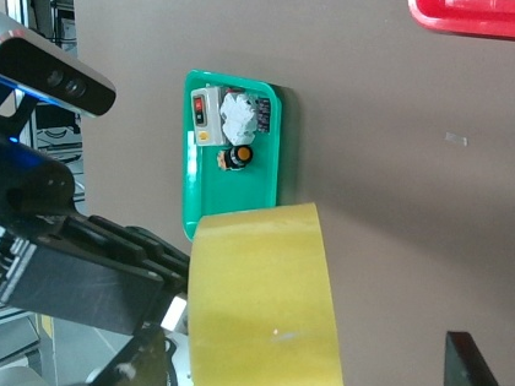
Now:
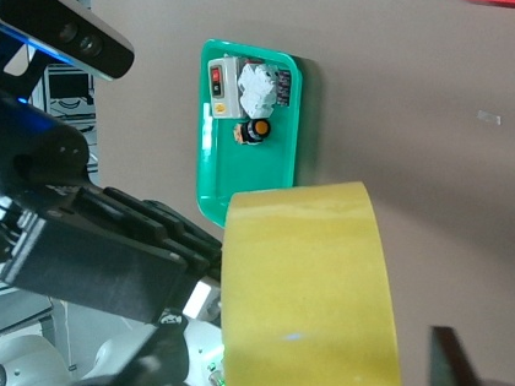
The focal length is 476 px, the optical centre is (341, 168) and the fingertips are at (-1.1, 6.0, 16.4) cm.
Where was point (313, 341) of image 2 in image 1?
[266, 339]
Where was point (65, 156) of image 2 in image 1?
[53, 188]
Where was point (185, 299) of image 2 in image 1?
[163, 313]
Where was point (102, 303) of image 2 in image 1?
[87, 318]
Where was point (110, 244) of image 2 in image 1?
[95, 265]
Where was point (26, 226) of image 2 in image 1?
[18, 251]
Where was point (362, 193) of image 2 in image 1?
[313, 212]
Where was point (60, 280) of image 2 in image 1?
[49, 298]
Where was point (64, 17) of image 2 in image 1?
[51, 65]
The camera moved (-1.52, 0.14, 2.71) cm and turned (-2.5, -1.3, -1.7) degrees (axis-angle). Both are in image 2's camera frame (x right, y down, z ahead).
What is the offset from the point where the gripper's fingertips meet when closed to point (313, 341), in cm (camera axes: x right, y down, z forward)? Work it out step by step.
In image 1: (266, 339)
Lens distortion: small
Corrected for the turn = (266, 339) rotated by (2.5, 1.3, 1.7) degrees = (273, 313)
Parallax in x = 273 - 313 = -40 px
Pixels from centre = 273 - 341 = -68 px
Depth = (focal length × move right - pixels from centre × move ahead) / parallax = (476 × (-1.52) - (-68) × 2.71) / (-40) = (-723.52 - (-184.28)) / (-40) = -539.24 / (-40) = 13.5 cm
Right of the camera = (x - centre x) × depth / focal length = (313 - 341) × 13.5 / 476 = -0.8 cm
Down from the camera = (y - centre y) × depth / focal length = (341 - 168) × 13.5 / 476 = 4.9 cm
From the fingertips = (right, down, depth) - fingertips = (-0.8, 4.9, 13.5) - (-1.1, 6.0, 16.4) = (0.3, -1.1, -2.9) cm
Between the fingers? maybe
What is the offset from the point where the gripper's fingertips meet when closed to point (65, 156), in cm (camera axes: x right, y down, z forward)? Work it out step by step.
In image 1: (53, 188)
Lens distortion: small
Corrected for the turn = (53, 188) rotated by (2.5, 1.3, 1.7) degrees = (68, 159)
Parallax in x = 68 - 65 = 3 px, too small to triangulate
Depth by eye ≈ 22.0 cm
Right of the camera ≈ -12.9 cm
Down from the camera ≈ -0.6 cm
From the fingertips = (right, down, depth) - fingertips = (-12.9, -0.6, 22.0) - (-1.1, 6.0, 16.4) = (-11.8, -6.6, 5.6) cm
Between the fingers? no
